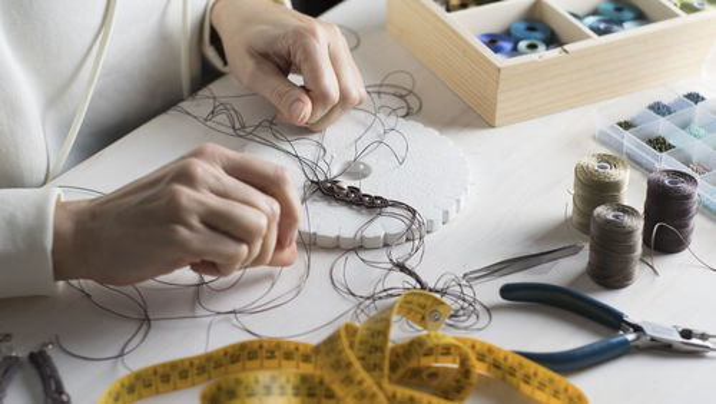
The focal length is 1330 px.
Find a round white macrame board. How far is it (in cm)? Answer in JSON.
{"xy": [385, 179], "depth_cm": 92.1}
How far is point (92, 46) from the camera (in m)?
0.97
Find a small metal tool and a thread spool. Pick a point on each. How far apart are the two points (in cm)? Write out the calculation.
Small metal tool: at (520, 262), depth ~ 85.6 cm
Thread spool: at (615, 245), depth ~ 82.1 cm
Offset across the image ~ 5.6 cm
Depth offset = 85.6 - 82.1 = 3.5 cm
Distance = sqrt(offset across the image**2 + depth offset**2) = sqrt(5.6**2 + 3.5**2) = 6.6 cm
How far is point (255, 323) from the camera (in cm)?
81.9
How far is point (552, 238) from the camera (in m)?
0.88
